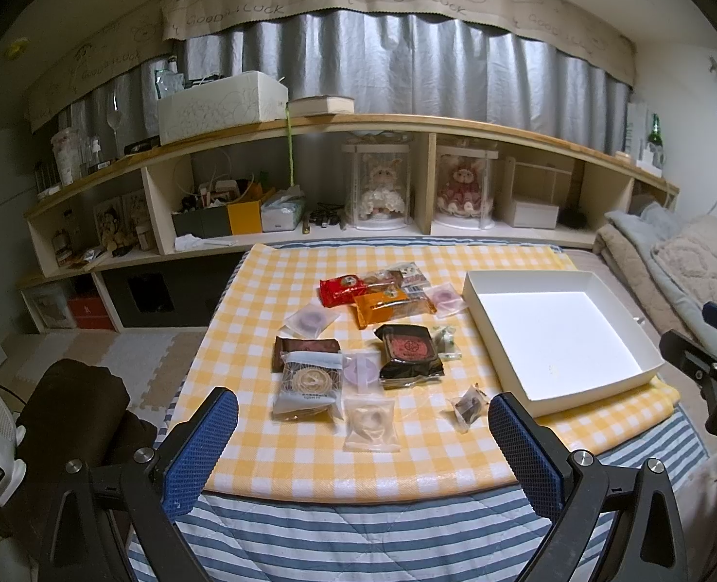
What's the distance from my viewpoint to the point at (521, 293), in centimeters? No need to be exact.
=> 56 cm
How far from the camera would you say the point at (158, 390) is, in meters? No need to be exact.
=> 0.70 m
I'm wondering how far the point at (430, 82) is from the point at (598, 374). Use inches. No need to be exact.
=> 35 in
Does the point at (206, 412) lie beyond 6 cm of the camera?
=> Yes
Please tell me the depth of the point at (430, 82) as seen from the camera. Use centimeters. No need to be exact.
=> 78 cm
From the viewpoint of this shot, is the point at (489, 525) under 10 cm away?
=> No
